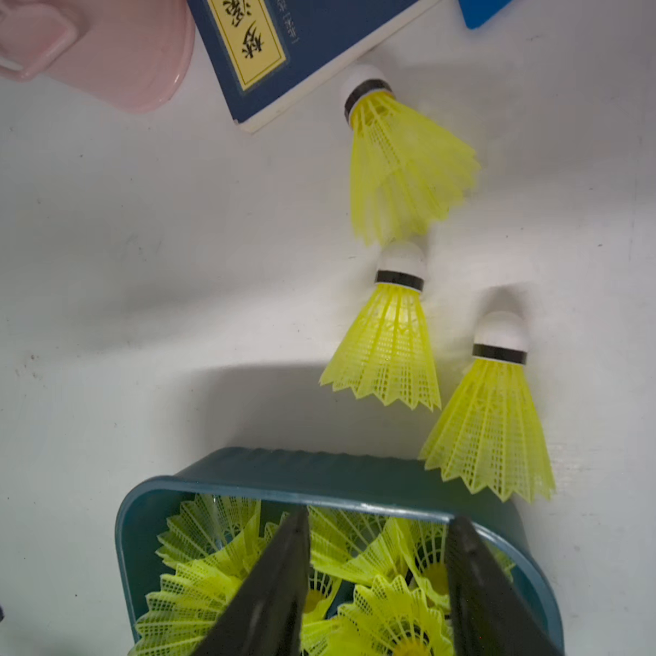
If you packed items into a bag while scanning the picture left to right, would the blue book seen at 290,46 go in after the pink pen cup seen at 95,52?
=> Yes
Project the centers of the blue book seen at 290,46 and the pink pen cup seen at 95,52 onto the image's horizontal axis. Which end of the resulting interval, right or left, comes from the pink pen cup seen at 95,52?
=> Left
